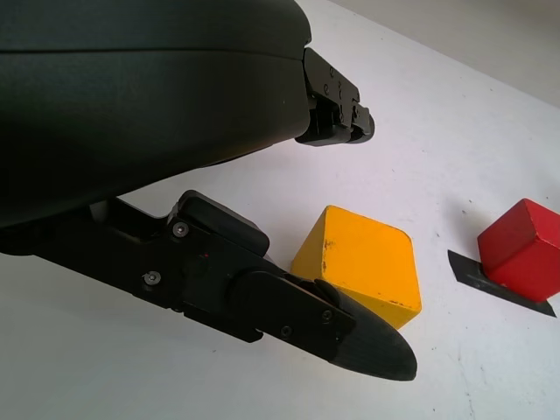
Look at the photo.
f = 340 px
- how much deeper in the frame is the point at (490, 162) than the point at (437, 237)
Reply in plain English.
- My estimate is 9.6 cm.
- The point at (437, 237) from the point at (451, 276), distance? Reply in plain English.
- Around 3.2 cm, point to point.
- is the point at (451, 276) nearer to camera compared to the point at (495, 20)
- Yes.
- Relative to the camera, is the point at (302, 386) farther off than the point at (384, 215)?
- No.
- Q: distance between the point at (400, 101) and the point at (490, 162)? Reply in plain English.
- Best guess: 11.4 cm.
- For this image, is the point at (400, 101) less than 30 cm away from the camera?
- No.
